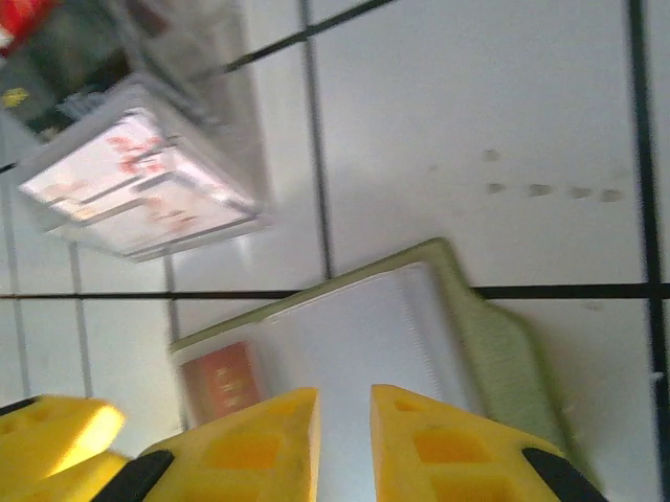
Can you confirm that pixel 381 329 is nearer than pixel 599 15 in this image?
No

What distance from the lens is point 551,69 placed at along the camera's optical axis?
0.11 m

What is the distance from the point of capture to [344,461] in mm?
159

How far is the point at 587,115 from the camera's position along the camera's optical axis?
109 mm

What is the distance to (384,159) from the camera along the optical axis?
14.3 cm

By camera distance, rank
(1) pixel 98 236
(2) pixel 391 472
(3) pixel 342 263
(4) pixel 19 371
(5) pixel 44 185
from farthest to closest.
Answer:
(4) pixel 19 371 → (1) pixel 98 236 → (5) pixel 44 185 → (3) pixel 342 263 → (2) pixel 391 472

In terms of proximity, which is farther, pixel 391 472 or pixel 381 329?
pixel 381 329

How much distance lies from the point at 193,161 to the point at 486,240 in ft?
0.34

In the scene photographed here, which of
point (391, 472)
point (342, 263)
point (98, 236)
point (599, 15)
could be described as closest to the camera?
point (391, 472)

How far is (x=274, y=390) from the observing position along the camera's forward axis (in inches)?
6.81

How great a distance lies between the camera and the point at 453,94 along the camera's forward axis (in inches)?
5.04

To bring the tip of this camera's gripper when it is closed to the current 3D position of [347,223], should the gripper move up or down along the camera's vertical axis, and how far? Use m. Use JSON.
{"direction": "up", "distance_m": 0.046}

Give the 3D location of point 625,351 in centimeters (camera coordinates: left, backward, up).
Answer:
(-7.7, -10.8, -2.6)

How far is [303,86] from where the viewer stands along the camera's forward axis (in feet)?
0.52

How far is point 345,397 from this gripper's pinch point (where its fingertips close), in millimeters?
68

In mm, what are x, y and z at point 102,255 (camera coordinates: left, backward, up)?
(141, -248, 0)

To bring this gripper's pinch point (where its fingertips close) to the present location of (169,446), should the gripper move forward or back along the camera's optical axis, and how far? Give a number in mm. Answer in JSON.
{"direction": "back", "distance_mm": 28}

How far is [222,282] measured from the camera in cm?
19.1

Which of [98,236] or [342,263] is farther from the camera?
[98,236]

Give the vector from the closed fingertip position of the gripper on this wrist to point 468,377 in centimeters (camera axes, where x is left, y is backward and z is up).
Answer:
(-4.0, -3.7, -0.4)

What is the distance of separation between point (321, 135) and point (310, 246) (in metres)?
0.04

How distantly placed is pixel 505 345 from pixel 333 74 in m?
0.11

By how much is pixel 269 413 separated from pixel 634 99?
115 mm

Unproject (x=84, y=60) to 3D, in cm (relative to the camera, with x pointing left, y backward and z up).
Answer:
(9.1, -14.9, 7.1)

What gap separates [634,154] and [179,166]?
0.459ft

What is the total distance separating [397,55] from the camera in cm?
13.7

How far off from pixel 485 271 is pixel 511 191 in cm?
2.5
